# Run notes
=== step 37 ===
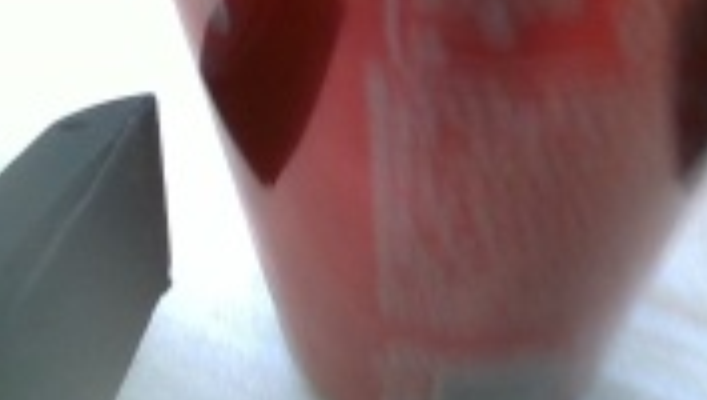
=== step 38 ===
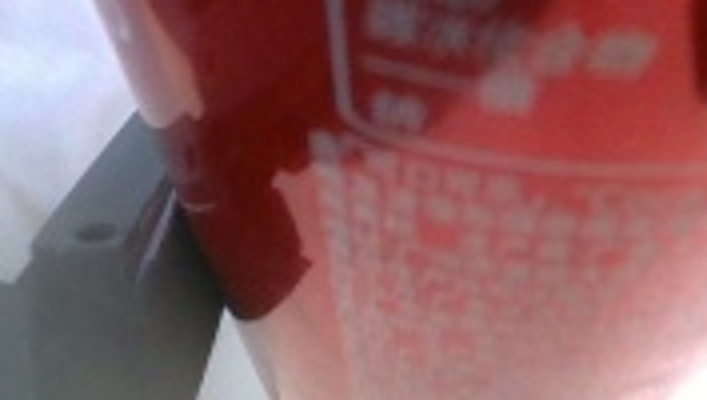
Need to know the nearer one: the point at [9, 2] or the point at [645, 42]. the point at [645, 42]
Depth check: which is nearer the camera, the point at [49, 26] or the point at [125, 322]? the point at [125, 322]
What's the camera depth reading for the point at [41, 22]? about 0.159 m
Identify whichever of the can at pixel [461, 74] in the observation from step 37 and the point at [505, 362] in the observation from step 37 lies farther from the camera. the point at [505, 362] in the observation from step 37
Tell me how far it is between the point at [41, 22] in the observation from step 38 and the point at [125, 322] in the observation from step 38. about 0.105 m
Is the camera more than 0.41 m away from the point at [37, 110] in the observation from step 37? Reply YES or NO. NO
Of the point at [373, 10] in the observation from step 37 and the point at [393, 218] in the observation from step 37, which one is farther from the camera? the point at [393, 218] in the observation from step 37
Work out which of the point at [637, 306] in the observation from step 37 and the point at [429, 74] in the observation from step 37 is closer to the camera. the point at [429, 74] in the observation from step 37
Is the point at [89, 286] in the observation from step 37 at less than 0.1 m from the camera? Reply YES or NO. YES
